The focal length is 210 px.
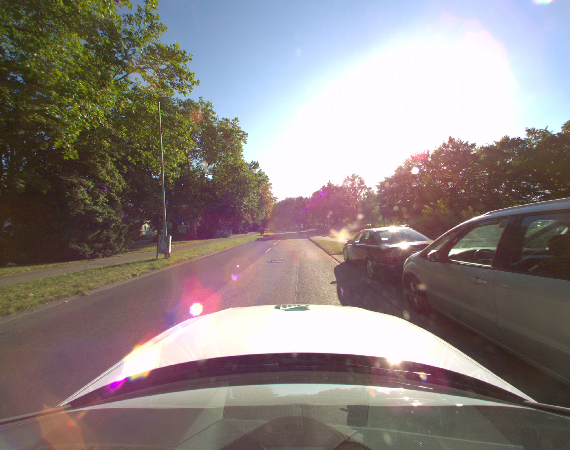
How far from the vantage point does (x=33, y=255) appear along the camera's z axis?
1183 cm

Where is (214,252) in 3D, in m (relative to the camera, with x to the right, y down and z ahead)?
(-5.22, 2.01, 15.00)

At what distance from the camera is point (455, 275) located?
2.69 m

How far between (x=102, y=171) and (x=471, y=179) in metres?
34.4

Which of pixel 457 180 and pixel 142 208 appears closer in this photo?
pixel 142 208

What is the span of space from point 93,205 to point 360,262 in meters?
16.9

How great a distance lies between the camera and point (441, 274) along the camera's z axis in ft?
9.79

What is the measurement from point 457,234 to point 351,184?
68223 millimetres

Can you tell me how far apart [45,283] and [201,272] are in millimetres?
4263

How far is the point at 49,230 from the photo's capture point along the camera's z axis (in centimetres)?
1214

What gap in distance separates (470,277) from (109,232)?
1797 centimetres

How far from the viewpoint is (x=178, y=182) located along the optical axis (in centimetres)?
3031

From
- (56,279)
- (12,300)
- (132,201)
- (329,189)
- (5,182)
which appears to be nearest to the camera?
(12,300)

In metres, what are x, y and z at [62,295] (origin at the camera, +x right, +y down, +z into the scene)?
(-5.60, 1.76, 5.27)

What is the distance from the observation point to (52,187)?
442 inches

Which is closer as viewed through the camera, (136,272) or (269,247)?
(136,272)

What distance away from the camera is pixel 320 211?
5719 cm

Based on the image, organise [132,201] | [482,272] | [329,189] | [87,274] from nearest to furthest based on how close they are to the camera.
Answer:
[482,272], [87,274], [132,201], [329,189]

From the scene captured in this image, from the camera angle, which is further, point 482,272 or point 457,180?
point 457,180

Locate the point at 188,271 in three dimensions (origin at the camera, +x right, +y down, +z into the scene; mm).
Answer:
(-3890, 1842, 8268)

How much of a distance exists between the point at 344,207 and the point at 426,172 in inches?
1006

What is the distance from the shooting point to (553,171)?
21.7m

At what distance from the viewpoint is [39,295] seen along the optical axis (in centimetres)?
511
